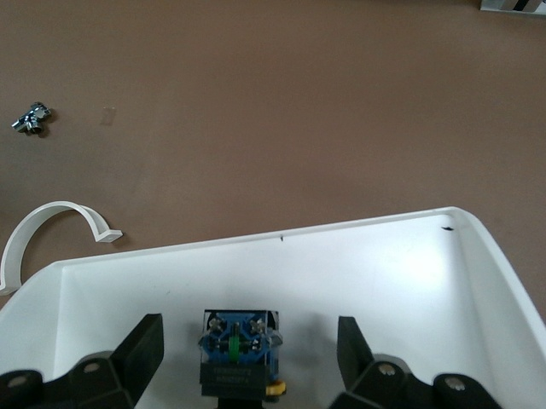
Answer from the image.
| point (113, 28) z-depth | 55 cm. |
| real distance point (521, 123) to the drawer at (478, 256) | 31 cm. |
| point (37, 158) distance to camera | 52 cm. |
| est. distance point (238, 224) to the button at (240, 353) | 27 cm. |
